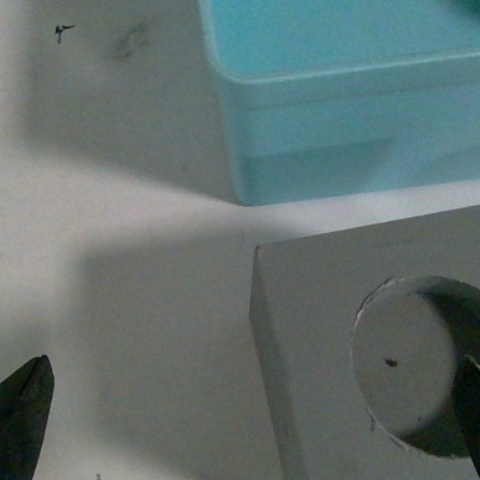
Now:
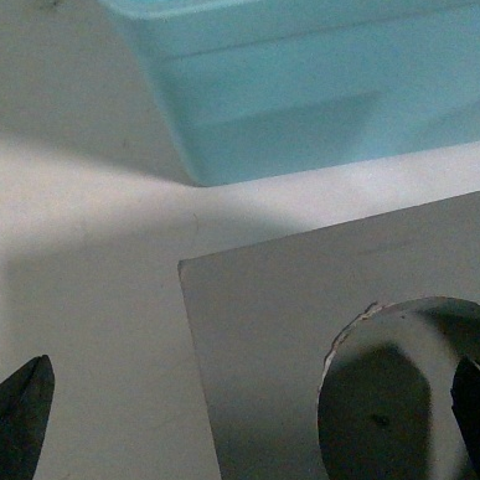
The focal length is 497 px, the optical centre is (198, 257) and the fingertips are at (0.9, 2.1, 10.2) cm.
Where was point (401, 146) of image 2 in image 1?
[404, 180]
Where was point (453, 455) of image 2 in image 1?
[441, 389]
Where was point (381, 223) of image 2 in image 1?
[394, 226]
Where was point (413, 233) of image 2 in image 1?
[416, 234]
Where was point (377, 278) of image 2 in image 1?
[392, 262]
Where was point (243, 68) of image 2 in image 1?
[300, 118]
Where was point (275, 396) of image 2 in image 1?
[325, 336]
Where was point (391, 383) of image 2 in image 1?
[398, 337]
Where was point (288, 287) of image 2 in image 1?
[331, 265]
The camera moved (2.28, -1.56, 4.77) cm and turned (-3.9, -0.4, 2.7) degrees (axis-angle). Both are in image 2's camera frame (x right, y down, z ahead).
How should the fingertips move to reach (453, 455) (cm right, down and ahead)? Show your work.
Match in image 1: (441, 389)
Lens distortion: small
Corrected for the turn = (441, 389) rotated by (3.9, 0.4, -2.7) degrees = (447, 342)
Shift in y = 342 - 455 = -113 px
Pixels from centre = 342 - 257 = 85 px
Depth = (focal length * move down - pixels from centre * move ahead) / shift = (497 * (-1.56) - 85 * 4.77) / (-113) = (-775.32 - 405.45) / (-113) = -1180.77 / (-113) = 10.4 cm
Right of the camera = (x - centre x) * depth / focal length = (453 - 198) * 10.4 / 497 = 5.3 cm
Down from the camera = (y - centre y) * depth / focal length = (455 - 257) * 10.4 / 497 = 4.1 cm
Offset = (right, down, depth) - fingertips = (5.3, 4.1, 10.4) - (0.9, 2.1, 10.2) = (4.4, 2.0, 0.2) cm
Between the fingers? maybe
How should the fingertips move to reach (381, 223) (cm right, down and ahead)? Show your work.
Match in image 1: (394, 226)
Lens distortion: small
Corrected for the turn = (394, 226) rotated by (3.9, 0.4, -2.7) degrees = (397, 182)
Shift in y = 182 - 223 = -41 px
Pixels from centre = 182 - 257 = -75 px
Depth = (focal length * move down - pixels from centre * move ahead) / shift = (497 * (-1.56) - (-75) * 4.77) / (-41) = (-775.32 - (-357.75)) / (-41) = -417.57 / (-41) = 10.2 cm
Right of the camera = (x - centre x) * depth / focal length = (381 - 198) * 10.2 / 497 = 3.8 cm
Down from the camera = (y - centre y) * depth / focal length = (223 - 257) * 10.2 / 497 = -0.7 cm
Offset = (right, down, depth) - fingertips = (3.8, -0.7, 10.2) - (0.9, 2.1, 10.2) = (2.9, -2.8, 0.0) cm
Between the fingers? no
